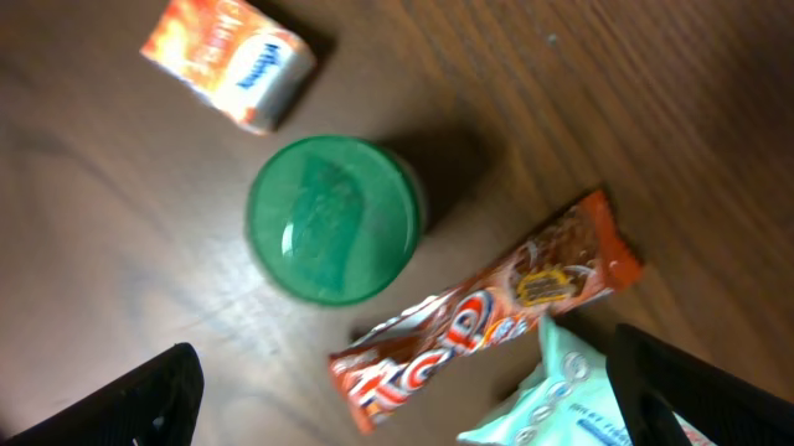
Tap the red snack packet located at (572,264) on its right side, camera view. Does the red snack packet located at (572,264) end up closer or farther, relative to the green-lidded jar? Return JSON.
Answer: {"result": "closer"}
If a tool sits on the left side of the red snack packet located at (572,264) in the camera's view and pushes it sideways, will the red snack packet located at (572,264) move away from the gripper? Return JSON.
Answer: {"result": "yes"}
